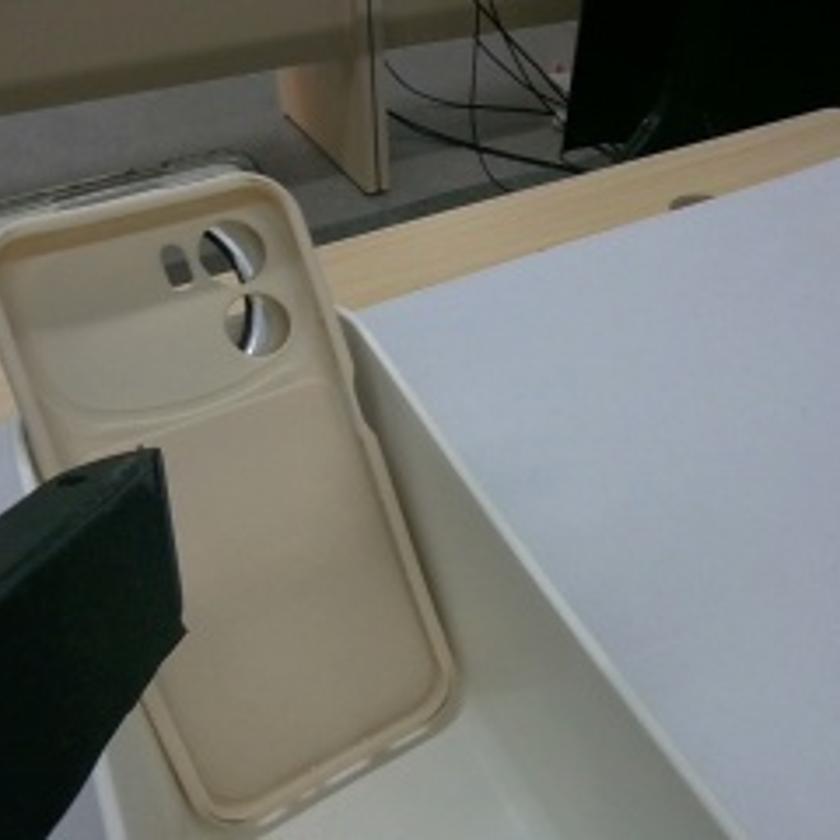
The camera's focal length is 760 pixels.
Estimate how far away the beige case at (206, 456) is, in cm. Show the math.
Physical size ≈ 17.3 cm
Edges: (119, 198), (319, 788)
Apparent size = √((319 − 119)² + (788 − 198)²) = 623 px
Distance = focal length × physical size / apparent size = 760 × 17.3 / 623 = 21.1 cm
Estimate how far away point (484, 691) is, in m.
0.226
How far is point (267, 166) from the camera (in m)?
1.921
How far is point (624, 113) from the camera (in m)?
1.576
